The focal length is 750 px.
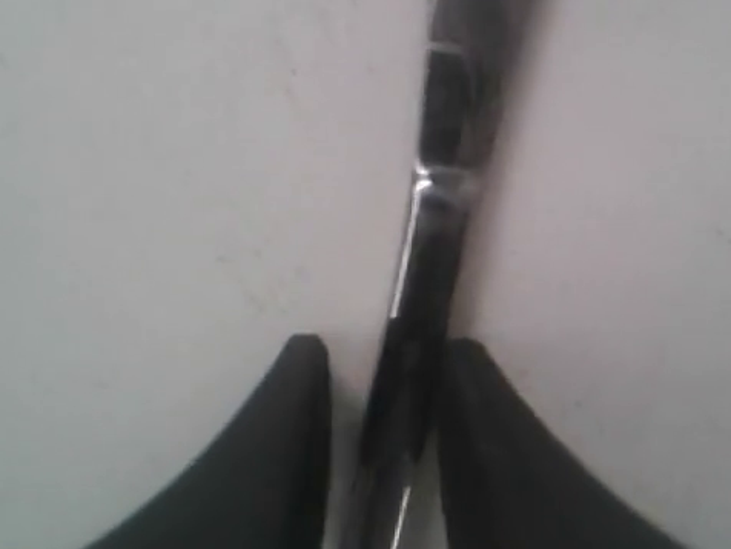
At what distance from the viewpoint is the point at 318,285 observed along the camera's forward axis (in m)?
0.123

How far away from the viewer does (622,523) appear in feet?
0.250

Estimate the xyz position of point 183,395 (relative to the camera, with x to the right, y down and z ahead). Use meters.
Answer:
(-0.030, 0.020, 0.128)

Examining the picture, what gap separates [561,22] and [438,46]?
1.9 centimetres

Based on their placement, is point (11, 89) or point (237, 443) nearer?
point (237, 443)

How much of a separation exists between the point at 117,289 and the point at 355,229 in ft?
0.130

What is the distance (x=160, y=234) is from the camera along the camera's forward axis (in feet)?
0.400

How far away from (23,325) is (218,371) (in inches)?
1.27

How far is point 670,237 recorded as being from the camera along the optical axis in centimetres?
12.0

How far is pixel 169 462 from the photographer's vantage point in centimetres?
13.1

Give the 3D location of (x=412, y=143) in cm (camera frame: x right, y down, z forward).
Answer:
(0.7, -2.0, 11.7)

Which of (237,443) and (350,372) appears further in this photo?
(350,372)

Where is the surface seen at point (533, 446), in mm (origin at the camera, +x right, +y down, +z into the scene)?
(20, 20, 91)

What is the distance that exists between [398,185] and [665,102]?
4.3cm

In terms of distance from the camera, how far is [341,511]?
0.432 ft

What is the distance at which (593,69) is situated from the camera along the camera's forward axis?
0.374ft

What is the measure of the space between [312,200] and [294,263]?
1.1cm

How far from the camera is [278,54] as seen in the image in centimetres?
11.5

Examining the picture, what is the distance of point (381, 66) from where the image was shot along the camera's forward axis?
0.115 m

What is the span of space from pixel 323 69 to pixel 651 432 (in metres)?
0.080
